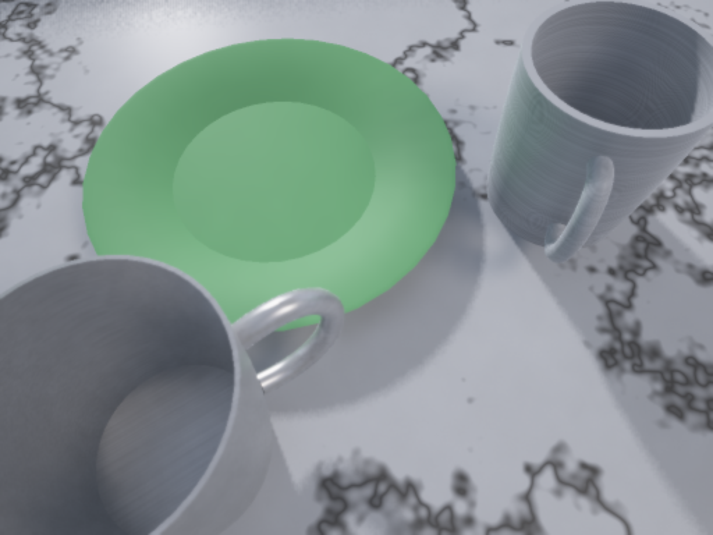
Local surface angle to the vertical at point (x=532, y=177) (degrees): 3 degrees
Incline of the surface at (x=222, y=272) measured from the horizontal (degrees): 20 degrees
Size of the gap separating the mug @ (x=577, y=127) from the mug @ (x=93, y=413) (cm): 10.1 centimetres
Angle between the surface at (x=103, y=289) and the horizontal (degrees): 89 degrees
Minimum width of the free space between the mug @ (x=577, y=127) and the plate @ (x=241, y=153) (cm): 1.9 centimetres
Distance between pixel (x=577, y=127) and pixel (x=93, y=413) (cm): 23.8 centimetres
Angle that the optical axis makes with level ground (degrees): 61 degrees
